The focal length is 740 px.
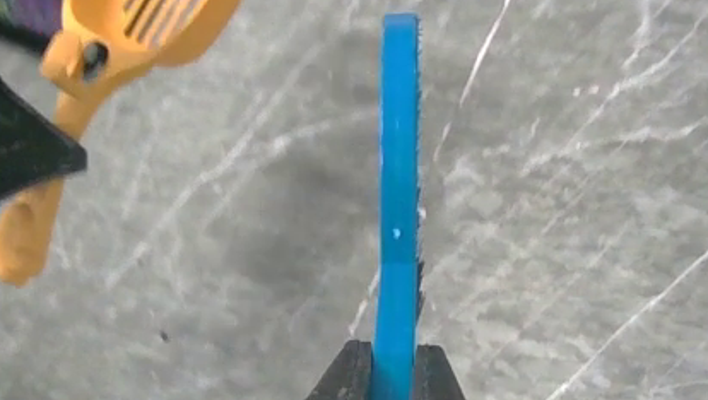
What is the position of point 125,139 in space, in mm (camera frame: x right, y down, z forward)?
(-173, -45, 595)

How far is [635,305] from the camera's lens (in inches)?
15.67

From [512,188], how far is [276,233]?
164mm

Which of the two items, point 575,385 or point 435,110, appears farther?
point 435,110

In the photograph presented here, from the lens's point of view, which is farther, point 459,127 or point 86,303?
point 86,303

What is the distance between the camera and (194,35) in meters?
0.39

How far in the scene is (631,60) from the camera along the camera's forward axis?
1.452 ft

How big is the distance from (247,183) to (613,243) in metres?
0.26

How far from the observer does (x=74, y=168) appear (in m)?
0.40

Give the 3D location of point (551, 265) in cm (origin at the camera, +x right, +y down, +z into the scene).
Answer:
(11.6, 3.8, 42.5)

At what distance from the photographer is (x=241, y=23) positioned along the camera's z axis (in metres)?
0.58

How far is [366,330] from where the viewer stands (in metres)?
0.46

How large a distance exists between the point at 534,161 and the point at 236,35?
0.839 feet

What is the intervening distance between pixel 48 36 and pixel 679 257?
1.598 ft

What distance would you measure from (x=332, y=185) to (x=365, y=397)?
1.289 feet

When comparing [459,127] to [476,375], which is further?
[459,127]

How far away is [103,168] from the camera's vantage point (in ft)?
1.95

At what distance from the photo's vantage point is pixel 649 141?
42.3 centimetres

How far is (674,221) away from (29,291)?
0.47 m

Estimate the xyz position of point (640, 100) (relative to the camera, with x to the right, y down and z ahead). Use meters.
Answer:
(0.171, -0.060, 0.433)

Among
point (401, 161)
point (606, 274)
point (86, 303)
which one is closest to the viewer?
point (401, 161)

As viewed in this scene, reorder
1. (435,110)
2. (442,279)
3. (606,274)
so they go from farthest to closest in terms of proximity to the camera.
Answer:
(435,110), (442,279), (606,274)

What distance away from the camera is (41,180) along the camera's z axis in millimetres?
390
